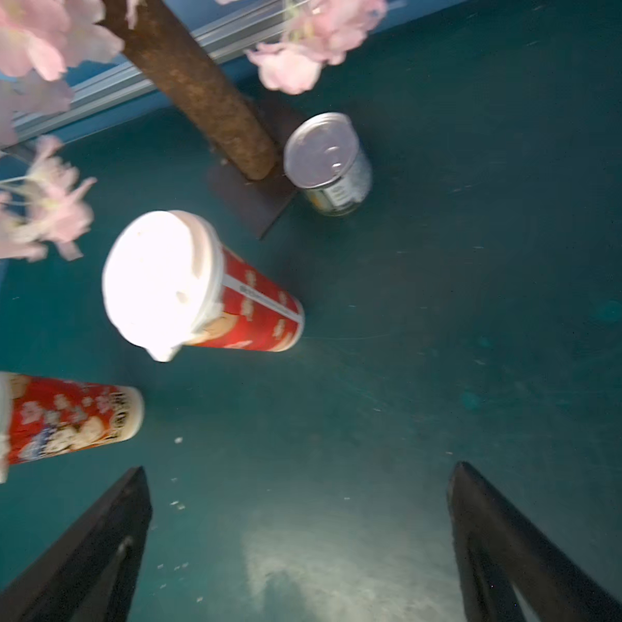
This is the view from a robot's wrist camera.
Question: If someone accidentally deleted half the image and the white lid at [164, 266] survived, which half went, right or left?
A. left
B. right
Answer: B. right

Question: After turning this image 90 degrees to the left, is the white lid in the bottom or top half?
A. top
B. bottom
Answer: B. bottom

